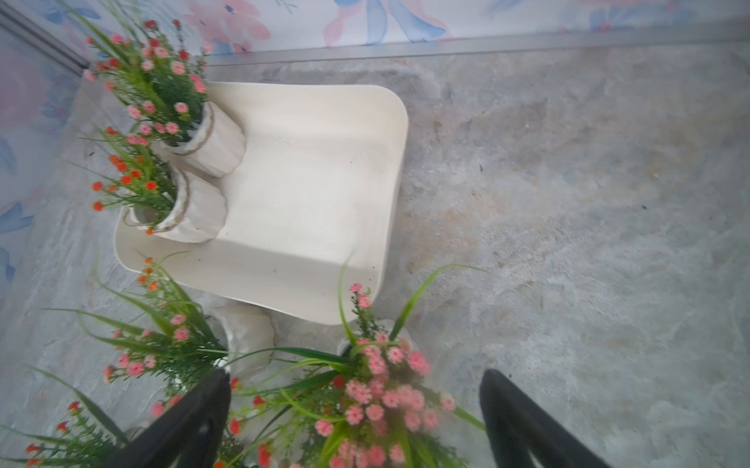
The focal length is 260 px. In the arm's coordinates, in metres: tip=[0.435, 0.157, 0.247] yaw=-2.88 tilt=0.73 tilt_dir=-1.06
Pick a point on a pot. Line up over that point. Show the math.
Pot: pixel (212, 151)
Where the gripper would land: (388, 346)
Error right in the image ≈ -0.247 m
Error up in the image ≈ 0.214 m
Image right, in the arm's axes = (cos(yaw), sin(yaw)) = (cos(-2.88), sin(-2.88)) = (-0.966, -0.259)
Image up, in the arm's axes = (-sin(yaw), cos(yaw)) = (0.259, -0.966)
Move = error right · image right + error up · image up = -0.247 · (-0.966, -0.259) + 0.214 · (0.259, -0.966) = (0.294, -0.143) m
Target = tip + move = (0.435, 0.157) + (0.294, -0.143) = (0.729, 0.014) m
Length of the move = √(0.294² + (-0.143)²) = 0.327 m
Already lined up (within 0.02 m)? 0.327 ≥ 0.02, so no
